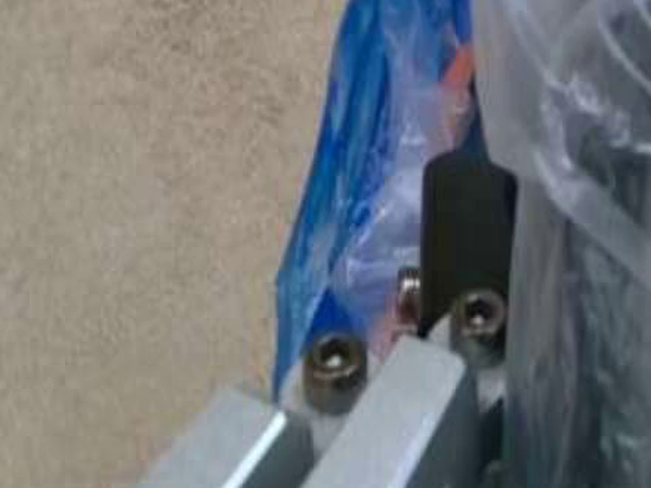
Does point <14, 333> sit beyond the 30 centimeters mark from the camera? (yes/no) Yes.
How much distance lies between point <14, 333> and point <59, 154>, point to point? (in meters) Around 0.080 meters.
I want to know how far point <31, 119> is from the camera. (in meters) Around 0.461 meters.
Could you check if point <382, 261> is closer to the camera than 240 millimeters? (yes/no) Yes.
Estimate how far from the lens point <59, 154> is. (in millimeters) Around 461 millimeters.
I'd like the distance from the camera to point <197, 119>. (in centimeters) Around 48.0 centimeters.
